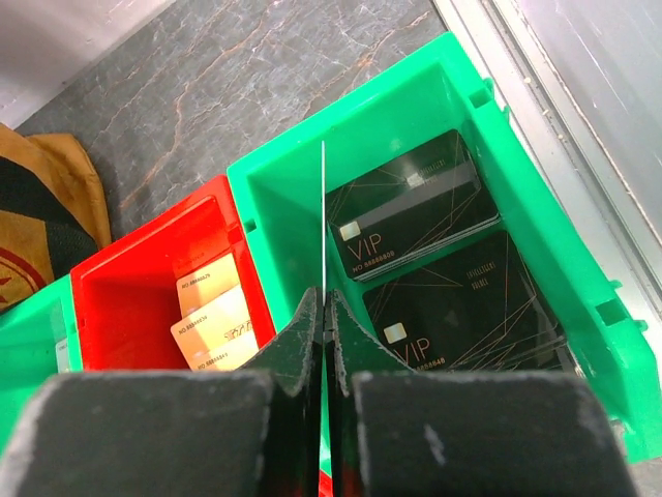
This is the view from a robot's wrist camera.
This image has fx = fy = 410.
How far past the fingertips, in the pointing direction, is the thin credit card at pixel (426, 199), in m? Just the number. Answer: 0.076
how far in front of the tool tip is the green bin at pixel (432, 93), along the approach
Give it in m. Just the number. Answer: 0.088
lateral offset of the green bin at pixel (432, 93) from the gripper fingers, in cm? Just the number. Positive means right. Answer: 5.0
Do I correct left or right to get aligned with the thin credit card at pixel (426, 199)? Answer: right
